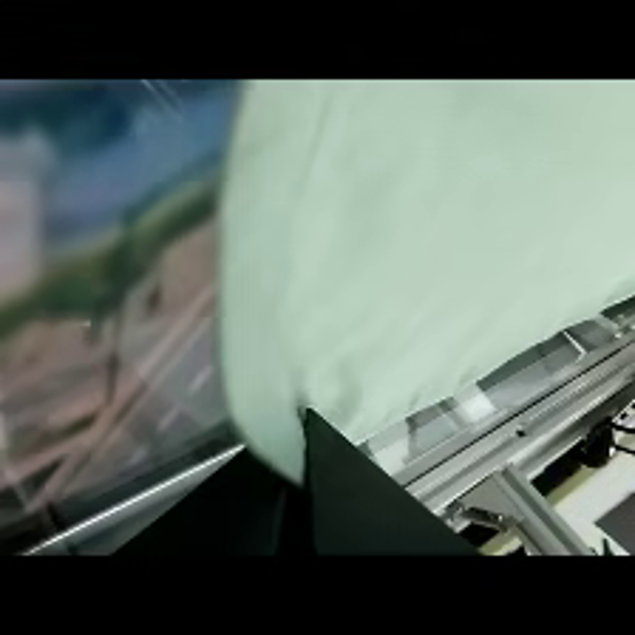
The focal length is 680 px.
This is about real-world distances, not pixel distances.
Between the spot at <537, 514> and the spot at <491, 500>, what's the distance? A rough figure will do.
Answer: 28 mm
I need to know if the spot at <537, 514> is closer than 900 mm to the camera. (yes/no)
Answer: yes
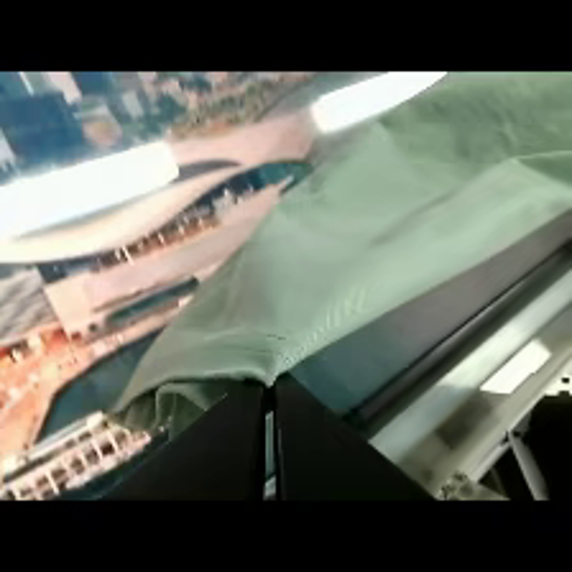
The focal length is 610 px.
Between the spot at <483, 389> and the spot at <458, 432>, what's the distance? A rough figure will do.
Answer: 68 mm
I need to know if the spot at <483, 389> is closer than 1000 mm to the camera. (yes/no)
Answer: yes
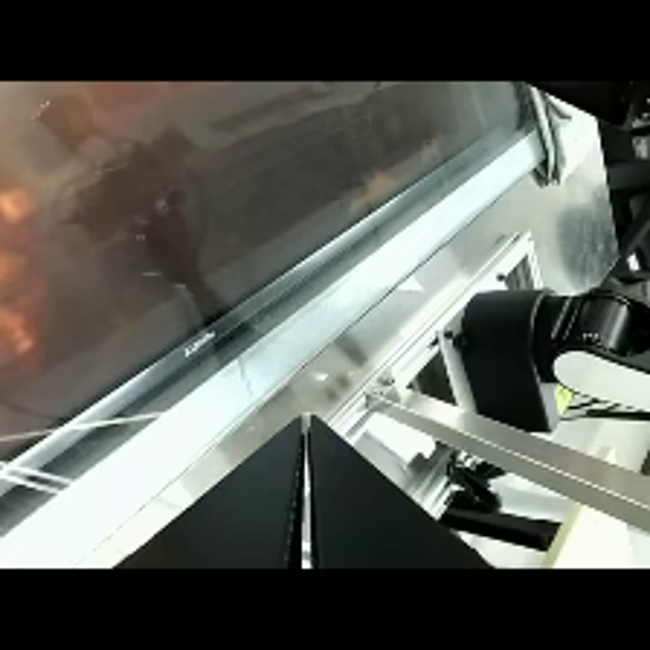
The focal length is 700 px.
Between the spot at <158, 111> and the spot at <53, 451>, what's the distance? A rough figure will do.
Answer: 217 mm
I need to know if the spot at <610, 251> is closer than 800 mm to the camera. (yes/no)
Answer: no
